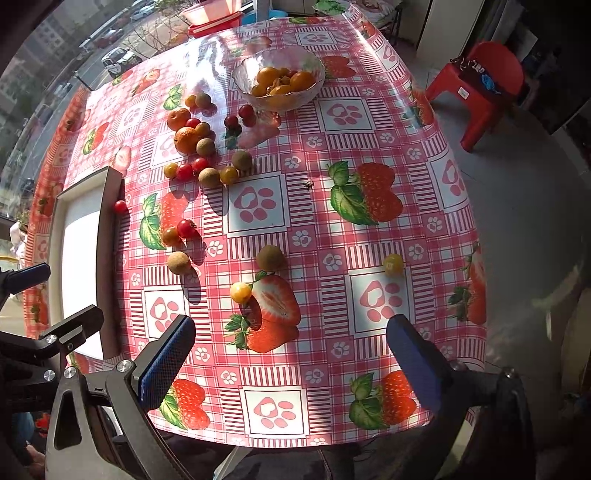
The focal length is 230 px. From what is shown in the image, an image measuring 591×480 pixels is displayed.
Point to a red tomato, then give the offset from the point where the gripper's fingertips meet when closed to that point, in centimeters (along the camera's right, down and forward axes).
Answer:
(120, 206), offset (-24.1, -10.0, 12.2)

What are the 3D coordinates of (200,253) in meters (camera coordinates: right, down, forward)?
(-0.101, 0.002, 0.243)

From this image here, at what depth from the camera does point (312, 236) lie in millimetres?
235

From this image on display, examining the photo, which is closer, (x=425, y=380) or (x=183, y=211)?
(x=425, y=380)

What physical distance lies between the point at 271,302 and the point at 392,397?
175 millimetres

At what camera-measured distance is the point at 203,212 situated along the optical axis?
250 mm

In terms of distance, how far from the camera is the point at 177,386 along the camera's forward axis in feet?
0.72

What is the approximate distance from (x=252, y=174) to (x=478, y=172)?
3.771 feet

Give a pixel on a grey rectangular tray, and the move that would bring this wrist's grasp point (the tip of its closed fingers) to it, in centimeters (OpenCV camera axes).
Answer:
(107, 221), offset (-26.0, -8.0, 11.4)

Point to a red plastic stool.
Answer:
(479, 106)

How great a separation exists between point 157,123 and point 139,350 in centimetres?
35.1

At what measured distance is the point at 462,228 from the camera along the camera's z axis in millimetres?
193

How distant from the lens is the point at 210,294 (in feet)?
0.77

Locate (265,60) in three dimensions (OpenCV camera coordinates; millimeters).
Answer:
(-37, -283, 247)

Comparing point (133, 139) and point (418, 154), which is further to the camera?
point (133, 139)

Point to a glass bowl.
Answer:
(316,88)

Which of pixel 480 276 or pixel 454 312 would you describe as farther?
pixel 454 312

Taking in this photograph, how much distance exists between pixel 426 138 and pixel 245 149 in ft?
0.75

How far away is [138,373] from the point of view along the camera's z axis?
0.197 feet

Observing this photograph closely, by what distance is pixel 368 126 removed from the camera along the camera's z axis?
0.25 meters

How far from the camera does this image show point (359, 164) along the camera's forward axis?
24.2cm
